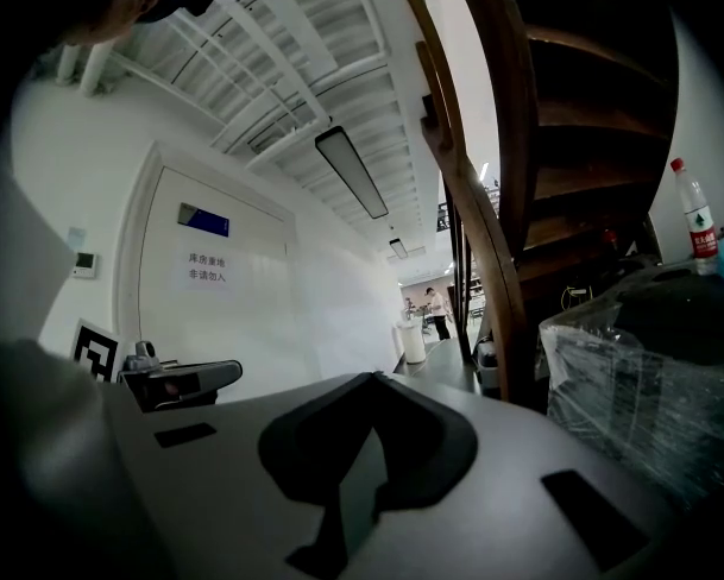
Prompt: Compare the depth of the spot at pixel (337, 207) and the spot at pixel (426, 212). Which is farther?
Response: The spot at pixel (426, 212)

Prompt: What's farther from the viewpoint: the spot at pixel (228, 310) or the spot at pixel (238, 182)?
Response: The spot at pixel (238, 182)

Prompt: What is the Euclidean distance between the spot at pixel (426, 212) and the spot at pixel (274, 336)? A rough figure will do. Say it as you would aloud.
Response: Two hundred fifty-eight centimetres

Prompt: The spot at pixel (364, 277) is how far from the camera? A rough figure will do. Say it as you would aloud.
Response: Two hundred seventy-five centimetres

